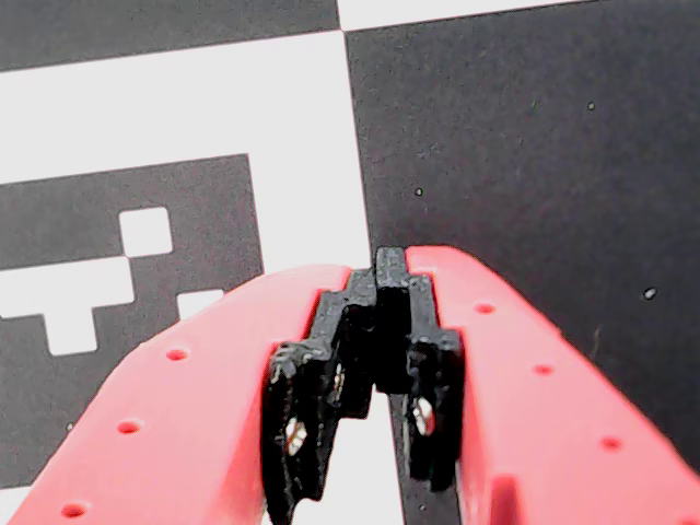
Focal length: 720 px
Operator: I want to know how far point (623, 386) is from the camera.
Robot: ~3.2 inches
Operator: I want to know how far point (415, 226) is from the camera.
Robot: ~3.2 inches
Operator: I want to know how far point (361, 443) is from the camera.
Robot: ~3.3 inches
Operator: I want to know how far point (628, 27) is from the camera.
Robot: ~3.1 inches
